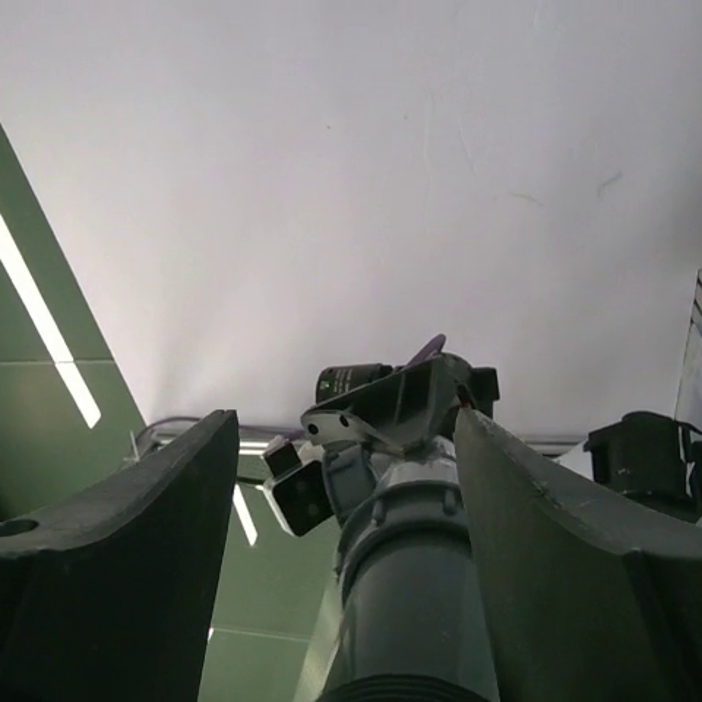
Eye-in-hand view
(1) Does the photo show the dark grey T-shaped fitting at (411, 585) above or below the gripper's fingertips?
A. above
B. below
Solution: B.
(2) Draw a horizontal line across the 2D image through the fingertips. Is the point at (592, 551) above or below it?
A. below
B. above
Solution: A.
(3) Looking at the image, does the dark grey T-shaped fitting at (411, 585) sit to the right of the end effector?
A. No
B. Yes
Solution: B.
